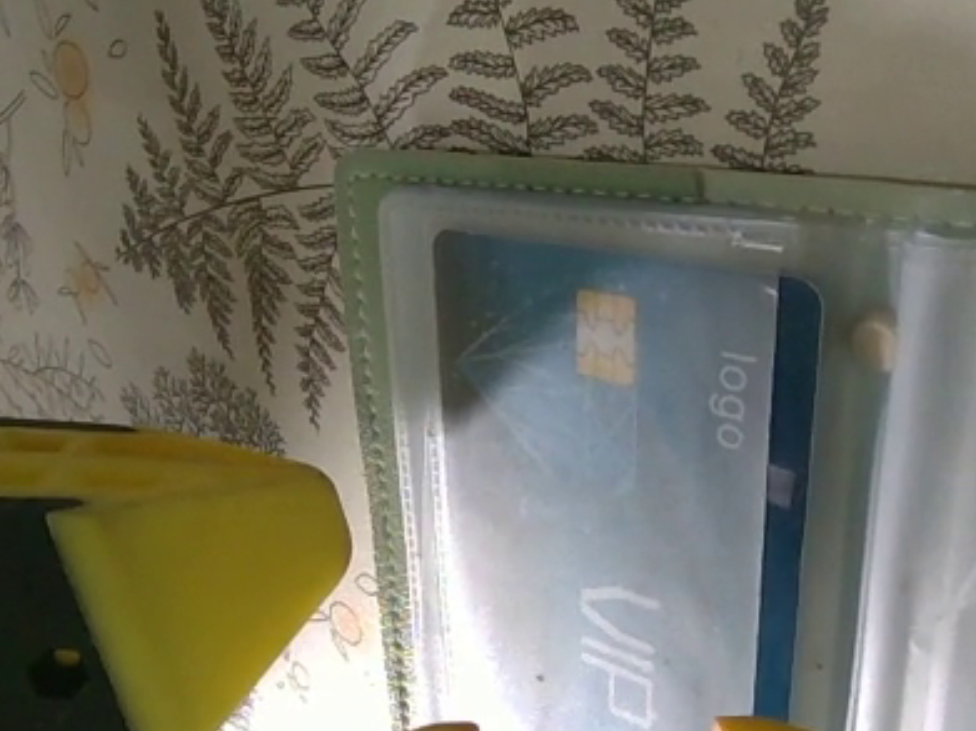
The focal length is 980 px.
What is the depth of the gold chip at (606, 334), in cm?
12.4
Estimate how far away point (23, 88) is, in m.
0.21
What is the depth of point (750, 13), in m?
0.10
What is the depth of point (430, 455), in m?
0.14
